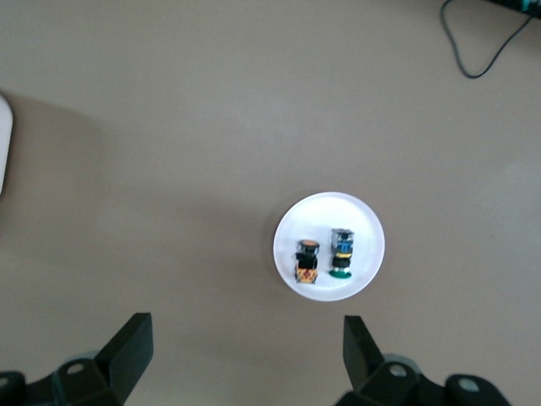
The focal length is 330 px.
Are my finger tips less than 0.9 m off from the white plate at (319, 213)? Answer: Yes
